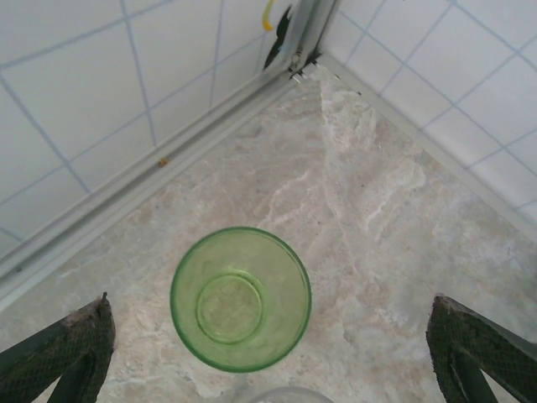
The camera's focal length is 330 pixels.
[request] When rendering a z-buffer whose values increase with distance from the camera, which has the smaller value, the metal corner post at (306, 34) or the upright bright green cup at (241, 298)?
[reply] The upright bright green cup
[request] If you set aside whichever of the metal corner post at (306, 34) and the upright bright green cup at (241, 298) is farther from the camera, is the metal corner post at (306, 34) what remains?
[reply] No
